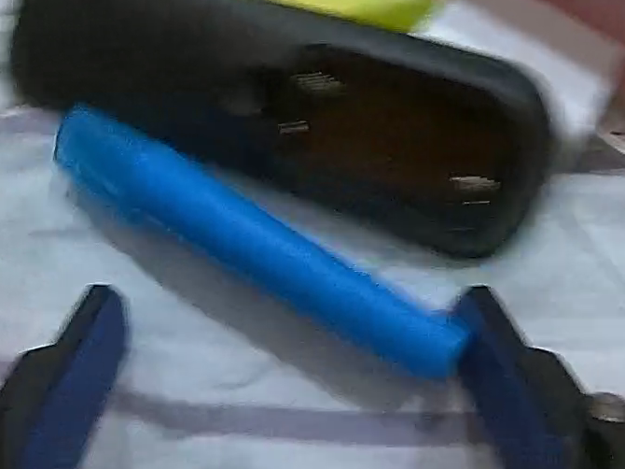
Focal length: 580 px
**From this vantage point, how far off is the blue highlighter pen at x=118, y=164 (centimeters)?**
12.6 centimeters

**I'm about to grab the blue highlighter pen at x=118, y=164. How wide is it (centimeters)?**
1.4 centimeters

